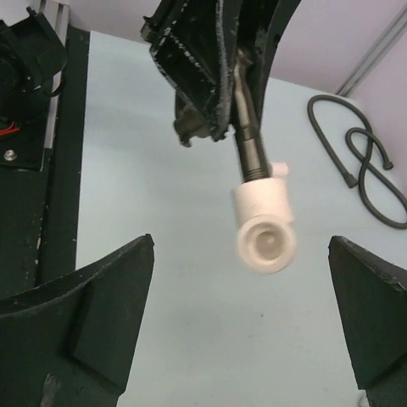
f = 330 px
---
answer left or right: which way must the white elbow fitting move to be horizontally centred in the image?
Left
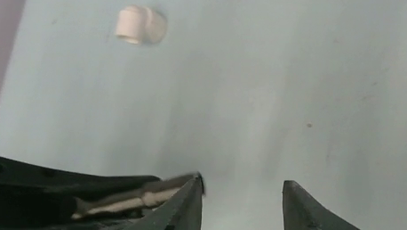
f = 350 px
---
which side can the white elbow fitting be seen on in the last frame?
Left
